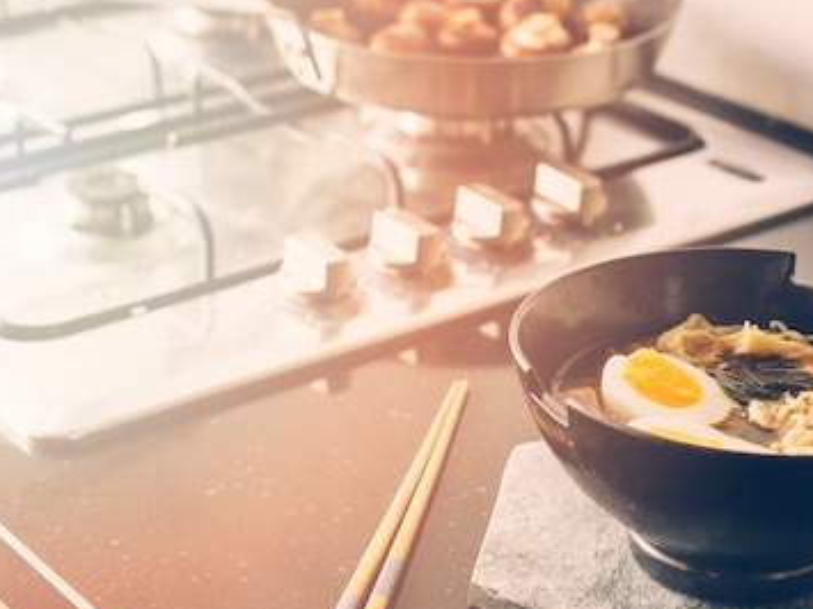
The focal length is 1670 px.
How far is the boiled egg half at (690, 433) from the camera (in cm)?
77.4
